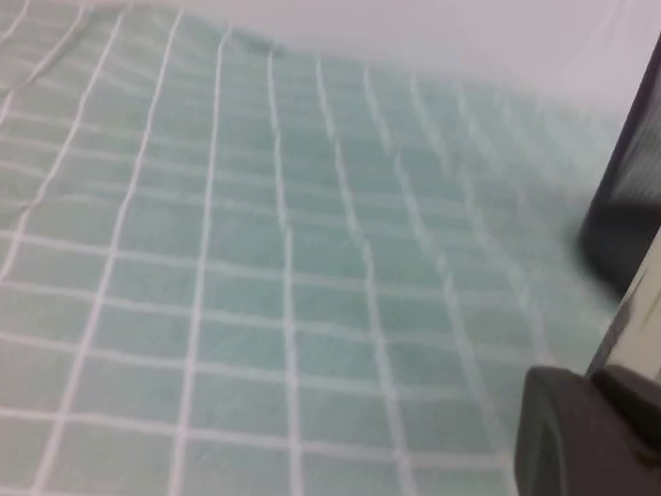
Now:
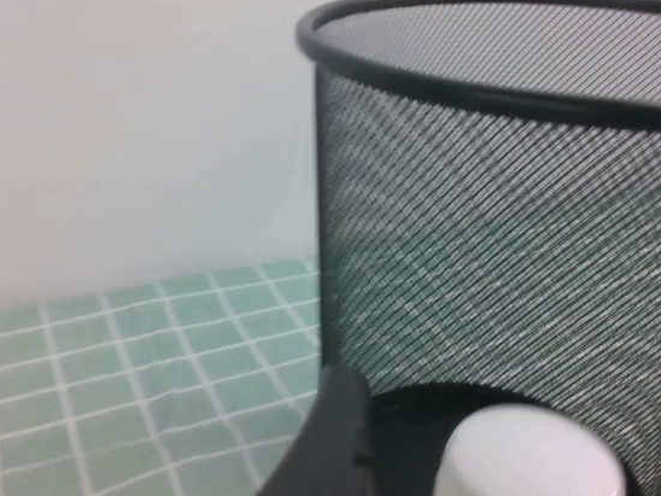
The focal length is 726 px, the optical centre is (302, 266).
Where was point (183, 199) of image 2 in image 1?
[502, 17]
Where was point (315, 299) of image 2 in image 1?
[585, 136]
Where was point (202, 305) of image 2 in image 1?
[485, 109]
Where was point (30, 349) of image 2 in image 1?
[349, 88]
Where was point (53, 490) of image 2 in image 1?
[370, 161]
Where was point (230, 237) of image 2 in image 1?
[524, 67]
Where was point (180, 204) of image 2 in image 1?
[497, 21]
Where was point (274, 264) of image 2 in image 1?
[551, 106]
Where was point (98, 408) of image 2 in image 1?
[402, 134]
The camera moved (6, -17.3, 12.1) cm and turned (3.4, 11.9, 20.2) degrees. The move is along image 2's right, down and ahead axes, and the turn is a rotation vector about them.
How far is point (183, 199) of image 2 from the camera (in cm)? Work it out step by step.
Same point in image 1: (502, 17)
Lens distortion: small
Corrected for the turn = (502, 17) rotated by (-3.4, -11.9, -20.2) degrees = (261, 43)
Disparity in y = 43 - 199 = -156 px
Pixels from centre = 43 - 266 = -223 px
Depth = (focal length · move down - pixels from centre · move ahead) / disparity = (726 · (-17.3) - (-223) · 12.1) / (-156) = (-12559.8 - (-2698.3)) / (-156) = -9861.5 / (-156) = 63.2 cm
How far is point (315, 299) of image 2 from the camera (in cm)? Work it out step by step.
Same point in image 1: (585, 136)
Lens distortion: small
Corrected for the turn = (585, 136) rotated by (-3.4, -11.9, -20.2) degrees = (373, 126)
Disparity in y = 126 - 299 = -173 px
Pixels from centre = 126 - 266 = -140 px
Depth = (focal length · move down - pixels from centre · move ahead) / disparity = (726 · (-17.3) - (-140) · 12.1) / (-173) = (-12559.8 - (-1694)) / (-173) = -10865.8 / (-173) = 62.8 cm
